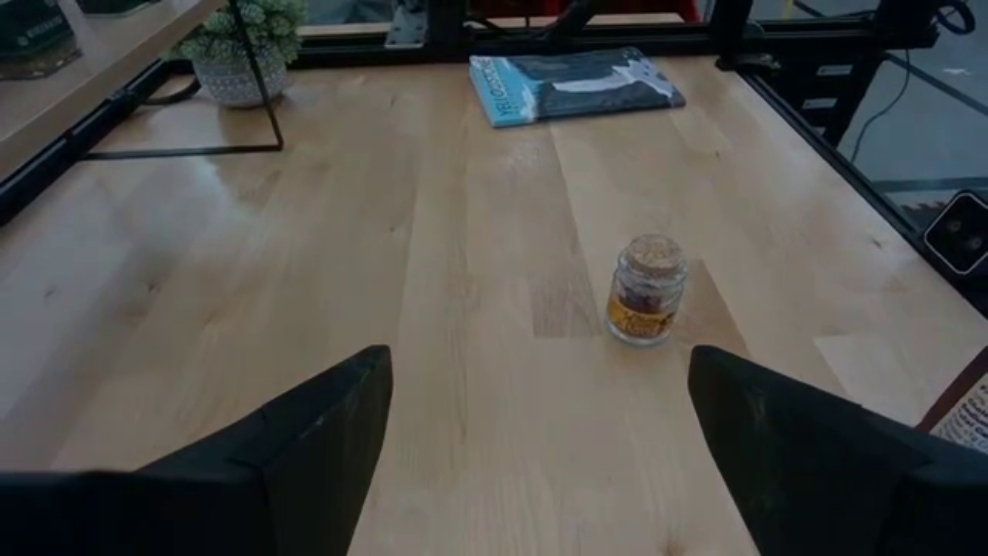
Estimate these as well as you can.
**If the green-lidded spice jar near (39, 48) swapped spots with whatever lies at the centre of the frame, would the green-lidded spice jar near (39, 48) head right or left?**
Right

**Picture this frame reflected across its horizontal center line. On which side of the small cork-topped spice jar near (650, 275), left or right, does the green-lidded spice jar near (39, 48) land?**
Left

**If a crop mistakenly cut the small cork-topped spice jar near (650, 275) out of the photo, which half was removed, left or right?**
Right

